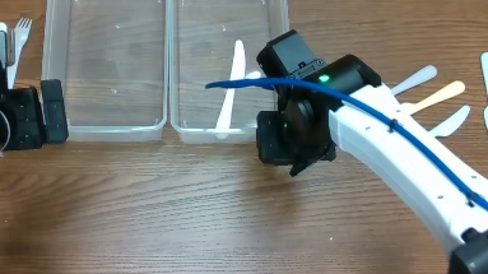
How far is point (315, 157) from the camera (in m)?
0.749
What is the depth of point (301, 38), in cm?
66.2
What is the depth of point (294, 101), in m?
0.595
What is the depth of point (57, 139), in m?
0.619
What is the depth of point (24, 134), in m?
0.596
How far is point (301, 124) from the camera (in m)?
0.603
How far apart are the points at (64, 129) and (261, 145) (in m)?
0.255
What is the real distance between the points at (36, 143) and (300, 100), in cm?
27.4
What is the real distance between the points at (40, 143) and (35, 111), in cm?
3.4
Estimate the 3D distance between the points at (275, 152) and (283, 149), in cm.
1.0
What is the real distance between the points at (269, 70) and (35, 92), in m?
0.265
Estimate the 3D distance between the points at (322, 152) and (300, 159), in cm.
3.4
